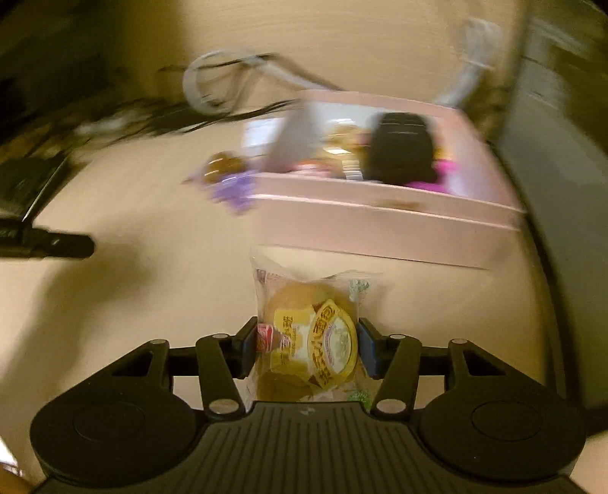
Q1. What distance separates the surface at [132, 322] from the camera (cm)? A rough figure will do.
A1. 18 cm.

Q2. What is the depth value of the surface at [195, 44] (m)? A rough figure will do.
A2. 0.35 m.

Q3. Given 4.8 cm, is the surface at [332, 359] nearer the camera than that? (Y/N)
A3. N.

